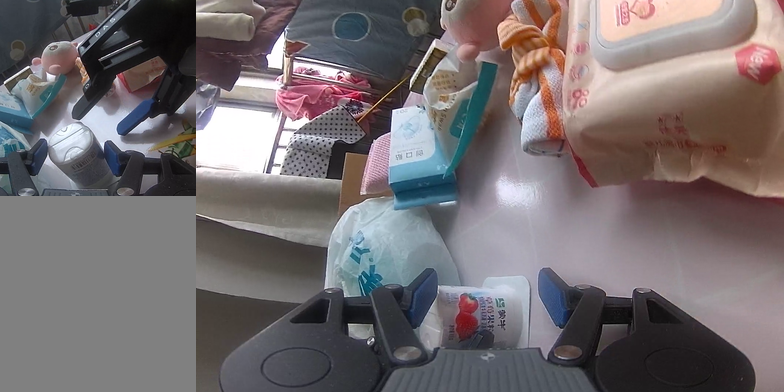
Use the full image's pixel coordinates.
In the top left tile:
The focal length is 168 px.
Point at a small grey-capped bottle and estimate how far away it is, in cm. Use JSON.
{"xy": [79, 156], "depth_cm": 12.6}
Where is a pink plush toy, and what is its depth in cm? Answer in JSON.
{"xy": [59, 59], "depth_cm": 34.8}
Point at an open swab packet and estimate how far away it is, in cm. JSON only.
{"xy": [36, 94], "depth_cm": 30.0}
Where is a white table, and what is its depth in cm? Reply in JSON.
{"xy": [164, 132], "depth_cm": 17.3}
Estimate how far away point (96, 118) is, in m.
0.25
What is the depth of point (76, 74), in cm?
36.9
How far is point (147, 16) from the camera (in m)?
0.10
